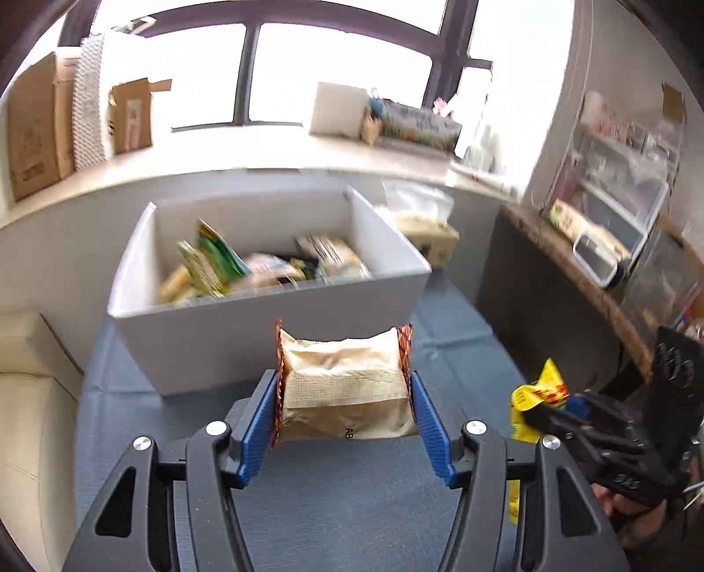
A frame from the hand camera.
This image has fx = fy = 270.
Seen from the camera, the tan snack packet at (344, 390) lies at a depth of 117 millimeters.
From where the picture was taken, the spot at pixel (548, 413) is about 141 millimeters away.
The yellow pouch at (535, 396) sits 153 millimeters from the camera.
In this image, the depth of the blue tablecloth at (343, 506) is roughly 196 millimeters.
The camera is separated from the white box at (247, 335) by 229 millimeters.
